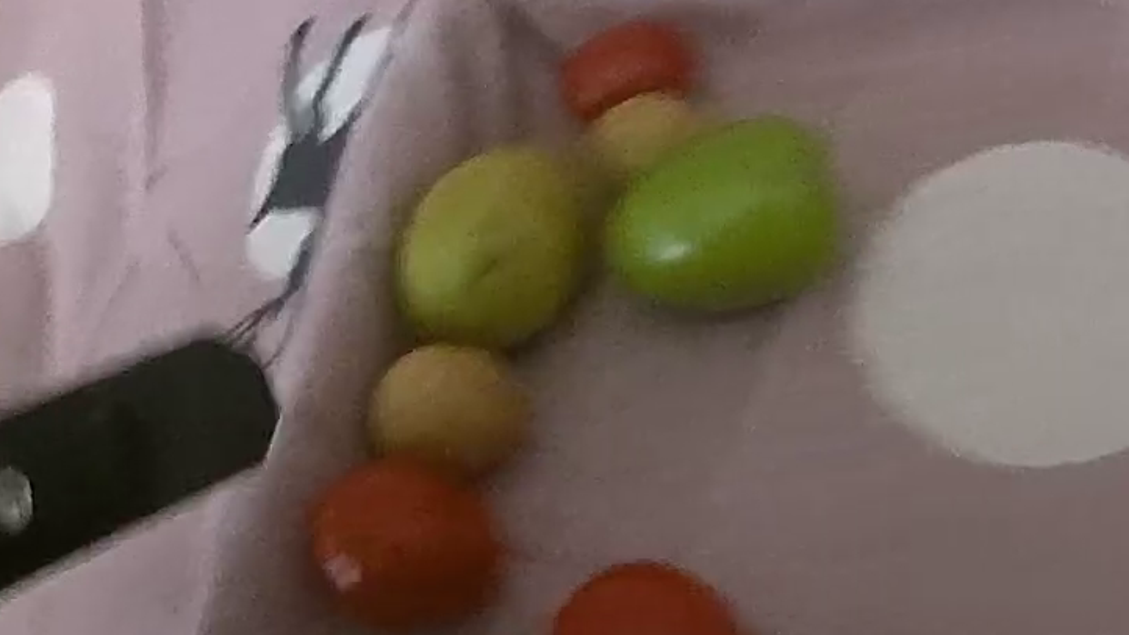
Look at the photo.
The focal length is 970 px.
Query: If a horizontal line swept down the image from its top edge, which would it touch first, the green fruit at (x=726, y=226) or the red fruit at (x=405, y=543)?
Result: the green fruit
Query: Explaining to a person looking back at the camera: is the green fruit at (x=726, y=226) on their right or left relative to the red fruit at (x=405, y=543)?
Result: left
Query: With x counting up from the image's left edge, would assigning the red fruit at (x=405, y=543)'s x to the green fruit at (x=726, y=226) by mistake give an x that is too large or too small?
Result: too small
